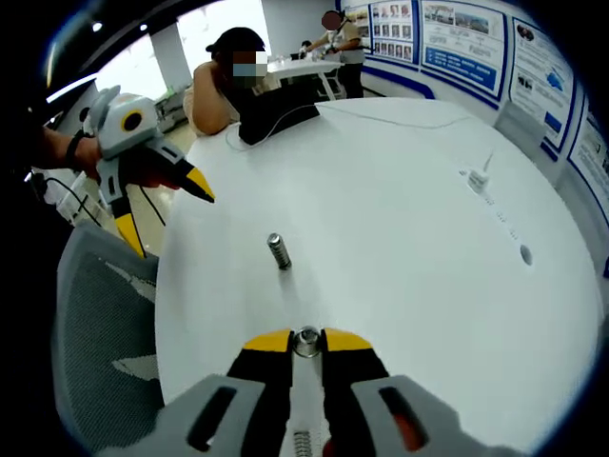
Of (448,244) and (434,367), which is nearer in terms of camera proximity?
(434,367)

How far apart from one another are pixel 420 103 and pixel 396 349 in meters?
0.837

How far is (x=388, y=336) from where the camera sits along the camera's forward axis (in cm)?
17.7

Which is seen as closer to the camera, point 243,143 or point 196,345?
point 196,345

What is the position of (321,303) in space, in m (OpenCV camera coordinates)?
(0.014, 0.073, 0.207)

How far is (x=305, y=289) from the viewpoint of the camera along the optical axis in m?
0.218

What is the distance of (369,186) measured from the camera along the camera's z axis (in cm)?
30.4

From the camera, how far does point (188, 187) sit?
20.3cm

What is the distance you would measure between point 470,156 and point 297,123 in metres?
0.463

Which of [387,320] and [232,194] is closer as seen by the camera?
[387,320]

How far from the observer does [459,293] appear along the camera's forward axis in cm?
18.7

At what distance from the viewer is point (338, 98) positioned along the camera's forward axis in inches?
73.98

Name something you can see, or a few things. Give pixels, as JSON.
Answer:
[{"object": "metal pin", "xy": [307, 342]}]

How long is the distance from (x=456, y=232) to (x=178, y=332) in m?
0.405

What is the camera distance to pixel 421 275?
21.0 cm

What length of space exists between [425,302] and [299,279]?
0.150m

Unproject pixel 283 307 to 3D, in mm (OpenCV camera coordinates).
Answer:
(-28, 79, 208)

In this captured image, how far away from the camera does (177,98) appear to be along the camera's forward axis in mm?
2721
